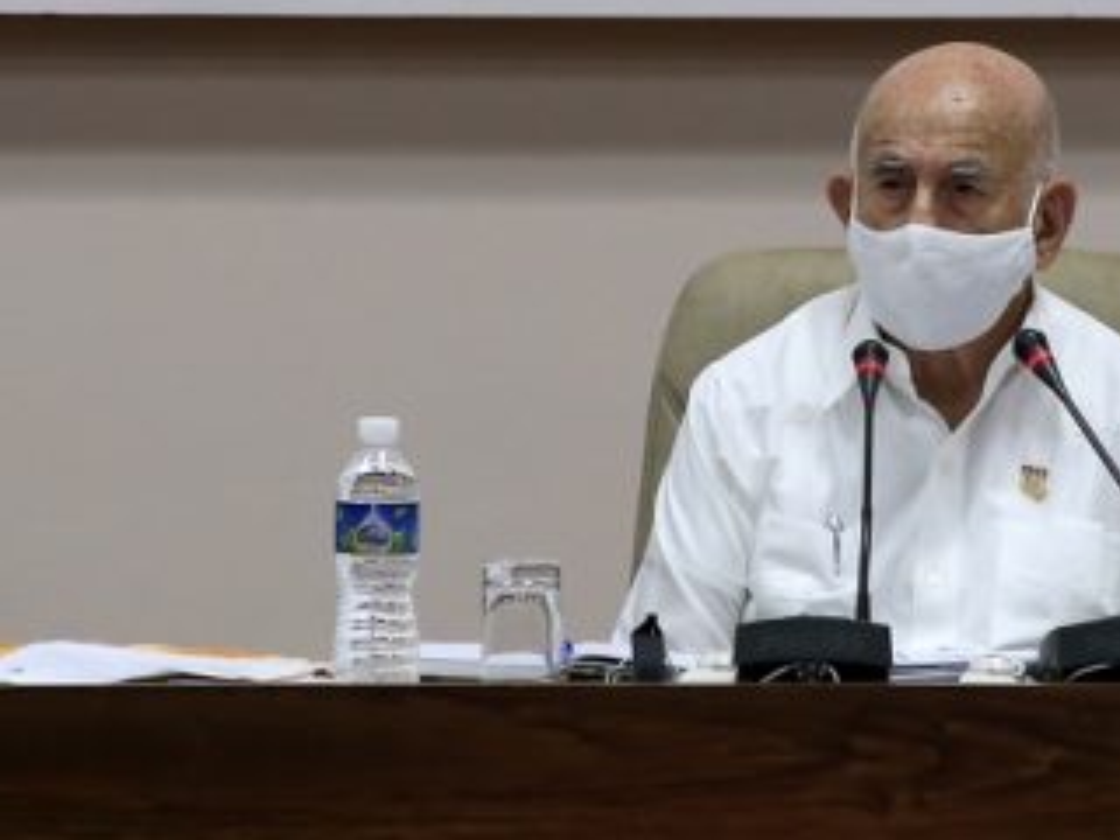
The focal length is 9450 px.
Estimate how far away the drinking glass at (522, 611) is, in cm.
789.8
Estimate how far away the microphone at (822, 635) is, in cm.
766.4
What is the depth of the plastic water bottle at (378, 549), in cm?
796.4
